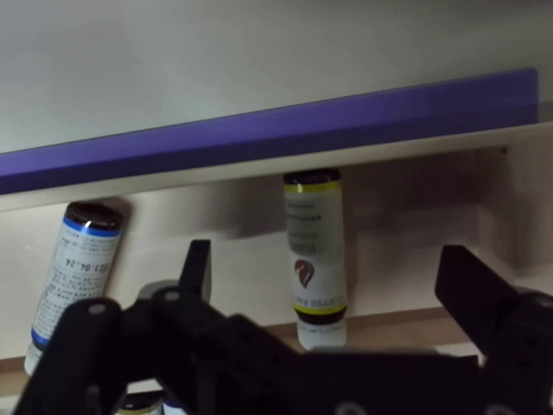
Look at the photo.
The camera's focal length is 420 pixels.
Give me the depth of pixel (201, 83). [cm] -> 18.4 cm.
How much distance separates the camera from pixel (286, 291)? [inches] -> Looks like 7.8 in.
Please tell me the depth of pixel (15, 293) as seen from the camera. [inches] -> The camera is 7.4 in from pixel (15, 293).
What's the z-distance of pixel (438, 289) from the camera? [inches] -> I'd estimate 6.5 in.
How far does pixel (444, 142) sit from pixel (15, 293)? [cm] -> It's about 19.7 cm.
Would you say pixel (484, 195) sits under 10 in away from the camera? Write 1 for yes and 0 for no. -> 1
